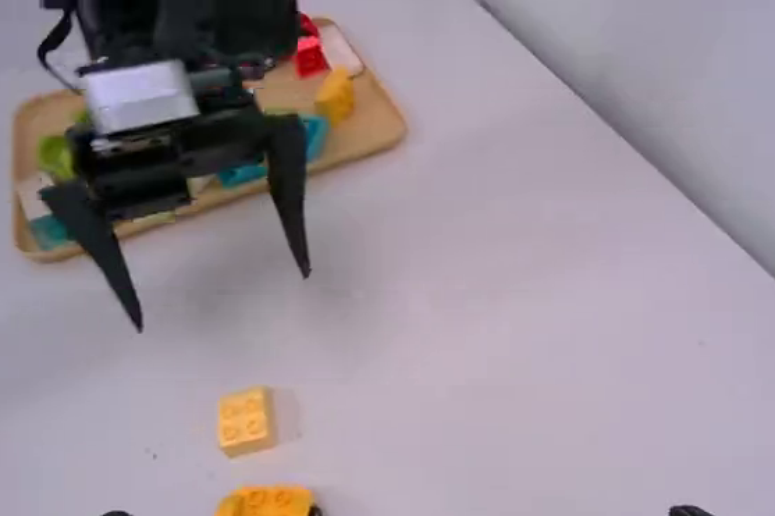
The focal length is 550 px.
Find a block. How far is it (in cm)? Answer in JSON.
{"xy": [245, 410], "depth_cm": 36.4}
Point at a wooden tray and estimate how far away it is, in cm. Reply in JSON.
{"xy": [374, 128], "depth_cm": 54.5}
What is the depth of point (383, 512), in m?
0.34
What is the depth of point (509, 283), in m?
0.43
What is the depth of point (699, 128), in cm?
46.0
